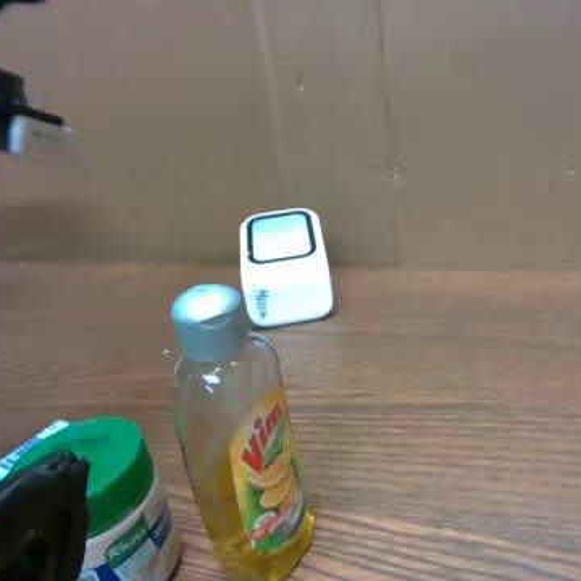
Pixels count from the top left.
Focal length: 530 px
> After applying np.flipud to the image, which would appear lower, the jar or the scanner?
the scanner
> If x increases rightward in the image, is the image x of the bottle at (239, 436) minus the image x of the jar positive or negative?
positive
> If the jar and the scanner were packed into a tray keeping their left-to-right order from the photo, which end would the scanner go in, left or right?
right
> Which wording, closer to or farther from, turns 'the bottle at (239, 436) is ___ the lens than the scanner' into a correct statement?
closer to
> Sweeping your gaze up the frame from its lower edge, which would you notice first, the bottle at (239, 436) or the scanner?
the bottle
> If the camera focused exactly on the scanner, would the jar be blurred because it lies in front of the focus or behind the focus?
in front of the focus
